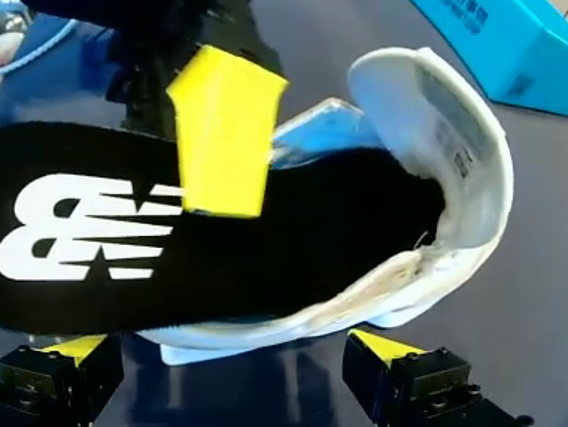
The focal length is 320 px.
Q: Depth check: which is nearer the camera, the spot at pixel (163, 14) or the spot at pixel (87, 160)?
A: The spot at pixel (87, 160).
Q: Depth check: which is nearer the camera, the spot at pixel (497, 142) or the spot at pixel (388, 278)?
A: The spot at pixel (497, 142).
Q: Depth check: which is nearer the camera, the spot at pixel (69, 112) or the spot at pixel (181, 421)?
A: The spot at pixel (181, 421).
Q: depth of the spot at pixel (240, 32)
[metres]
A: 0.077 metres.
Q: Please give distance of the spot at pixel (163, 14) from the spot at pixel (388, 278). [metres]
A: 0.132 metres.
